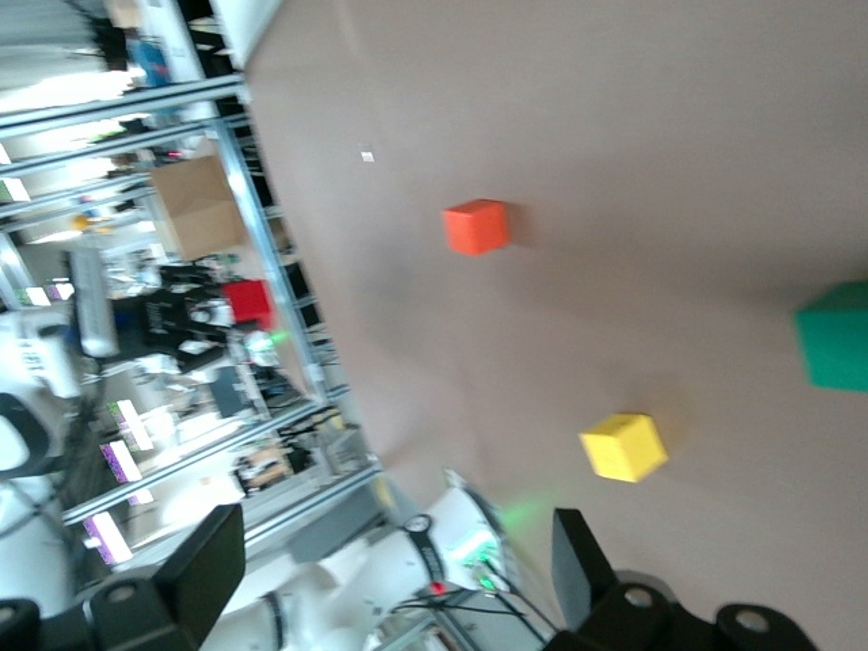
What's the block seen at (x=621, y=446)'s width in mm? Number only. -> 71
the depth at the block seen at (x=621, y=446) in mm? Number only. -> 486
